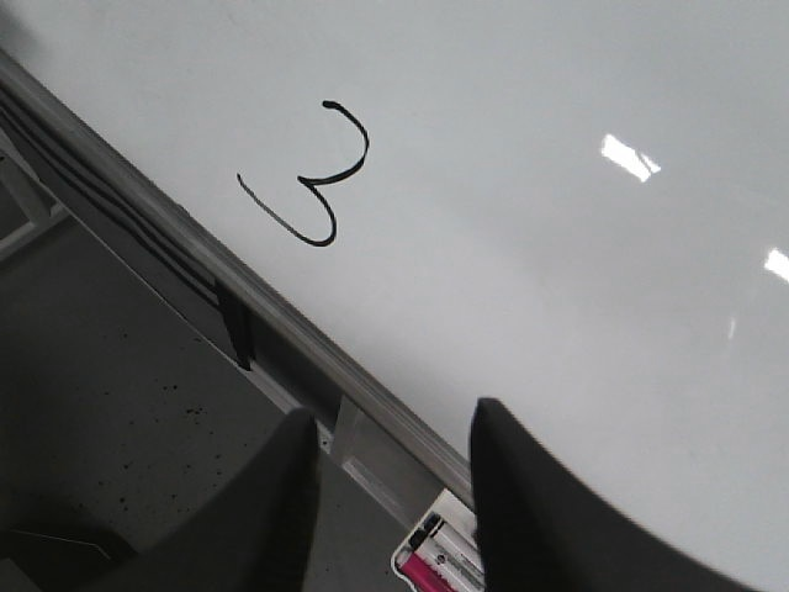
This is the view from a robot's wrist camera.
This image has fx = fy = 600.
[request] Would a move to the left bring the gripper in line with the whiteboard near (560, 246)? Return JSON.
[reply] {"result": false}
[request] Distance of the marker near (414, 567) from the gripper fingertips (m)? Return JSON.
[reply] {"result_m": 0.367}
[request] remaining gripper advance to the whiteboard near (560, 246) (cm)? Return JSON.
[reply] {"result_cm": 16.5}
